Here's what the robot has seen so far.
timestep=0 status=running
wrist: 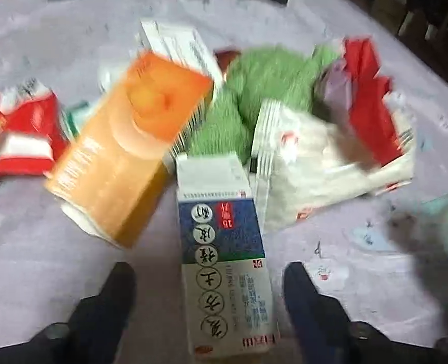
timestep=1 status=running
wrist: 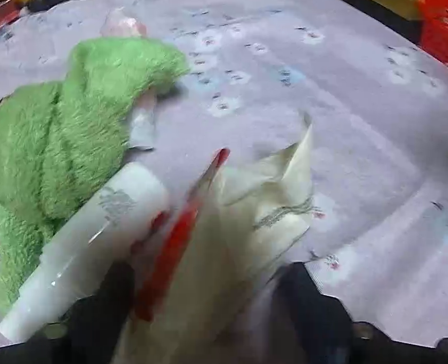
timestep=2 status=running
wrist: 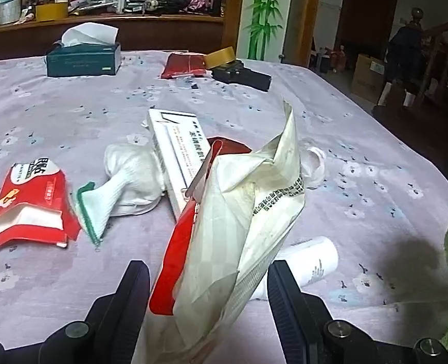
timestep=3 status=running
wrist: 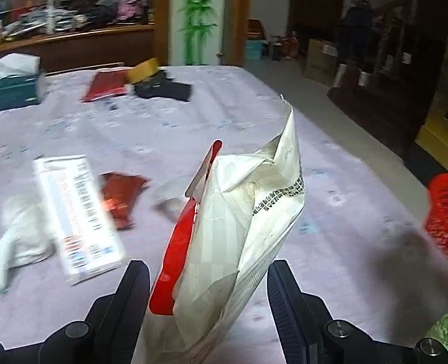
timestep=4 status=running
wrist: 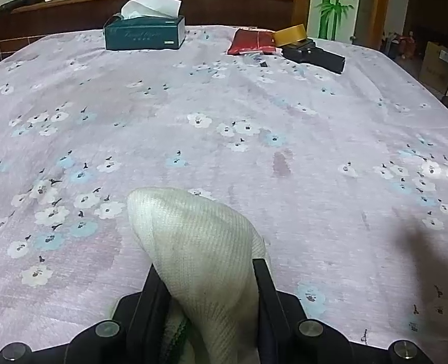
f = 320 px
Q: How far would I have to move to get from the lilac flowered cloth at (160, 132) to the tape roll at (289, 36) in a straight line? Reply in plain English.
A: My estimate is 15.7 inches.
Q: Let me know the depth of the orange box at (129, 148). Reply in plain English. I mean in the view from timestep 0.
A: Somewhere near 6.1 inches.
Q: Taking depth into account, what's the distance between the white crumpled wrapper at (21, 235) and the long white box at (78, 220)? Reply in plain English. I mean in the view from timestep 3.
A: Just about 2.0 inches.
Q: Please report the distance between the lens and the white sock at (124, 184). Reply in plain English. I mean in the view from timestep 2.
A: It's about 8.8 inches away.
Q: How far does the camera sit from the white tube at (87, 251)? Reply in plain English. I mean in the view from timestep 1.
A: Roughly 4.4 inches.
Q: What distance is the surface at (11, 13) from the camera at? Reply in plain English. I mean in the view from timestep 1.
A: Around 14.3 inches.
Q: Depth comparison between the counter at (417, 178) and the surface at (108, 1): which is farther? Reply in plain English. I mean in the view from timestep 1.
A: Looks like the surface at (108, 1).
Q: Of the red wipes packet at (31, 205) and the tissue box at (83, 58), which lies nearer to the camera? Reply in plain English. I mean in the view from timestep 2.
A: It's the red wipes packet.
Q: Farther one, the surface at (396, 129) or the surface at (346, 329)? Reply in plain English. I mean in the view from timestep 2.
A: The surface at (396, 129) sits farther back.
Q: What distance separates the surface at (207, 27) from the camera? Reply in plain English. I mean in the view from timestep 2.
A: Estimated at 35.6 inches.
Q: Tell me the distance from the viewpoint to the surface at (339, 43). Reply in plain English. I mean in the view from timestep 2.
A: It's about 168.9 inches away.
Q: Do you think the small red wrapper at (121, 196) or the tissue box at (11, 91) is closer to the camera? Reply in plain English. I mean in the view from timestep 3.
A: It's the small red wrapper.
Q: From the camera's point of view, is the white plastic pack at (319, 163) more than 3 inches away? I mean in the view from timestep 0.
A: Yes.
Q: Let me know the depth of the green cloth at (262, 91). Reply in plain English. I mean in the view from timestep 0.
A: Estimated at 7.0 inches.
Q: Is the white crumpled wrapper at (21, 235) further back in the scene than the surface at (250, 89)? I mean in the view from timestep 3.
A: No.
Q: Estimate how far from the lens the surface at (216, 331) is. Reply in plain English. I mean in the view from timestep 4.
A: Roughly 3.5 inches.
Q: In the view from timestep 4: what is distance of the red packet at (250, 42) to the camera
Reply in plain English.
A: 22.4 inches, roughly.
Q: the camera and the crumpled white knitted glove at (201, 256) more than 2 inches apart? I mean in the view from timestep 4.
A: Yes.
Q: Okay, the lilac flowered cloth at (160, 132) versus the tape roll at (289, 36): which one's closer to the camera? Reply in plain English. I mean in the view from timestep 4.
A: I'd say the lilac flowered cloth.
